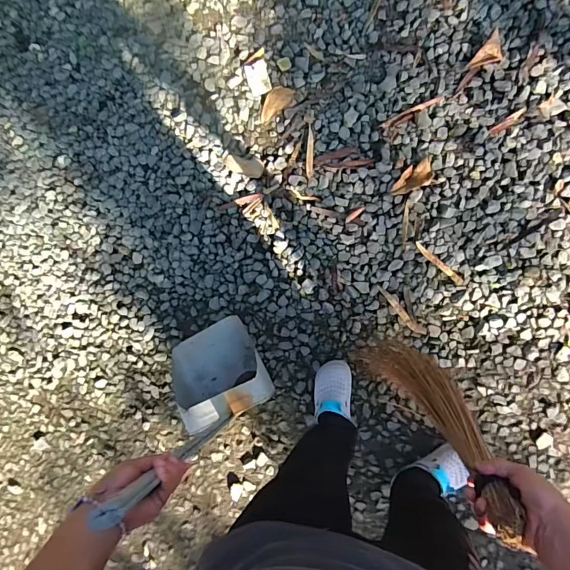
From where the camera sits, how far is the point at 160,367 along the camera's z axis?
1.38m

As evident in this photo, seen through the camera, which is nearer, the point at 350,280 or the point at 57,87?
the point at 350,280

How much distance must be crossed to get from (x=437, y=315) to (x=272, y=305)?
50.4cm

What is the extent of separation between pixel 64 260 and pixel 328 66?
1163 mm

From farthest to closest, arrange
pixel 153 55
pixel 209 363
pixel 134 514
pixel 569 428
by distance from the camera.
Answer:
pixel 153 55 → pixel 209 363 → pixel 569 428 → pixel 134 514

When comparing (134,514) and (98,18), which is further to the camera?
(98,18)

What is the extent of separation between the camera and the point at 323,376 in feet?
3.84

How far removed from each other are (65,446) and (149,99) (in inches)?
50.92

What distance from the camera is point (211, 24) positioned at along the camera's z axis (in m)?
1.41

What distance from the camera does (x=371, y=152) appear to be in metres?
1.24

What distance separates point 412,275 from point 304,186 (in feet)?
1.45

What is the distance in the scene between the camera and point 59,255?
1.52 meters

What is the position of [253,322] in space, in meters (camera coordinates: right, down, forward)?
(-0.101, 0.122, 1.293)

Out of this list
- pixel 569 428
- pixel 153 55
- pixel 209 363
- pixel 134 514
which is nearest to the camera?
pixel 134 514

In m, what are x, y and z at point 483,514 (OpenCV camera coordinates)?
(0.239, 0.276, 0.467)

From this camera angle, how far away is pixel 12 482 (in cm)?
154.3

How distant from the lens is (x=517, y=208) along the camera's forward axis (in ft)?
3.67

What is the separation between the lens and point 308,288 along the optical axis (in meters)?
1.25

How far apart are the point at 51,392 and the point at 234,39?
4.728ft

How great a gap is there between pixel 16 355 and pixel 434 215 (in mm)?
1612

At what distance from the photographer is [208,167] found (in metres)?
1.37

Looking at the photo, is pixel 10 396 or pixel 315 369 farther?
pixel 10 396

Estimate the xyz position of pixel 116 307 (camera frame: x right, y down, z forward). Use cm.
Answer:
(-60.3, 8.1, 143.7)
